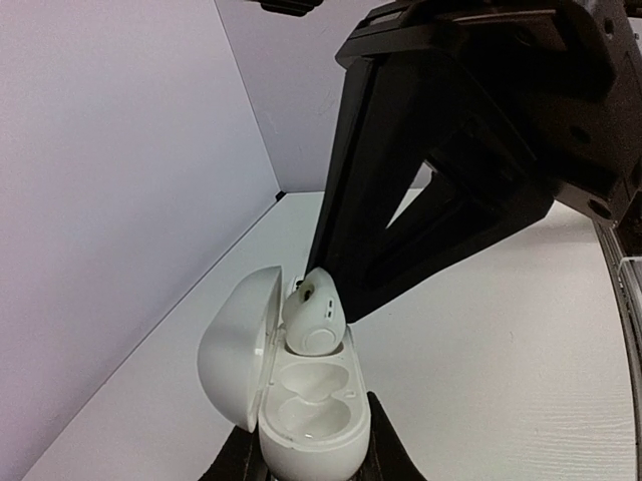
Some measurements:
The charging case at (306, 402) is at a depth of 6.9cm.
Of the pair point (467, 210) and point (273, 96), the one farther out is point (273, 96).
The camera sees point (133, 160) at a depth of 55.3cm.
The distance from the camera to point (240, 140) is 79.9cm.
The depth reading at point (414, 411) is 31.0cm.
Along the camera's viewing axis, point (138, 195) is 56.7cm out.
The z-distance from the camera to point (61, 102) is 41.8cm.
